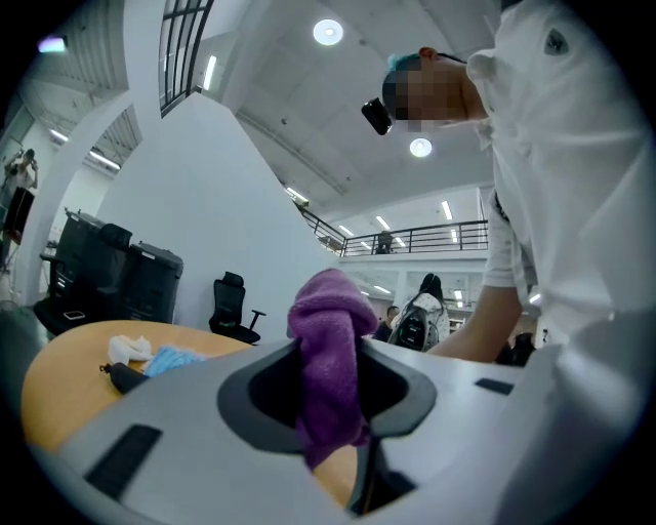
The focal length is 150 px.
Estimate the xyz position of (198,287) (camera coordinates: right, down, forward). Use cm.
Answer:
(-173.3, 36.0, 173.6)

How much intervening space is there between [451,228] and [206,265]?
537.7cm

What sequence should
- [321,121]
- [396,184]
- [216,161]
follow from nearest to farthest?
[216,161] → [321,121] → [396,184]

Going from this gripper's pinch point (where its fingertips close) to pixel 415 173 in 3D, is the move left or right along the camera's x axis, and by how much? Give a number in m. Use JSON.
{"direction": "right", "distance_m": 2.752}

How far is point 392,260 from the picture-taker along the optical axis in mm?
3863

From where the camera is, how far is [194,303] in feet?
5.533

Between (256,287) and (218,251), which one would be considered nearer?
(218,251)

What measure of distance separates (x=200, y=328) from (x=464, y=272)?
4.863m

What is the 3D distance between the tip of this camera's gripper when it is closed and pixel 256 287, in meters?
2.520

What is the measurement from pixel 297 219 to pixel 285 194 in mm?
531

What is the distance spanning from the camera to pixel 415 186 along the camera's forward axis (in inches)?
158.15

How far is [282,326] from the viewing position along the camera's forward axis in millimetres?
2645

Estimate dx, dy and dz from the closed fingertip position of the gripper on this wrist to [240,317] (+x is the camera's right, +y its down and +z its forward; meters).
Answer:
(-1.206, 0.736, 1.828)

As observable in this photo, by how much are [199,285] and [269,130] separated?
17.144ft

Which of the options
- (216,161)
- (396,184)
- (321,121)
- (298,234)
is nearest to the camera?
(216,161)

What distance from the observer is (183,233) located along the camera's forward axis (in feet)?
5.256

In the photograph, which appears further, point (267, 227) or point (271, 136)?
point (271, 136)

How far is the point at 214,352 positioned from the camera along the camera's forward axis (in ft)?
1.850

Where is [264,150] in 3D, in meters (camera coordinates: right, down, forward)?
(-2.195, -4.026, 4.663)

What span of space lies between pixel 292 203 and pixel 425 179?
13.002 ft

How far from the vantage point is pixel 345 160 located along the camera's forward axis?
15.022 feet

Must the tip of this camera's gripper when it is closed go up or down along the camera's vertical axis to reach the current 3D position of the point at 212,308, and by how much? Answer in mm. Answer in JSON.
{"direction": "down", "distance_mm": 615}

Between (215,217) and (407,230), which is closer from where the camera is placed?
(215,217)

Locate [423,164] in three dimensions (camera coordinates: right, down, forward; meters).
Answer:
(2.967, -2.932, 3.753)

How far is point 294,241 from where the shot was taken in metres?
2.836

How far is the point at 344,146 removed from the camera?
4.138m

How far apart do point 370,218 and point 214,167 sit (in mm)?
5198
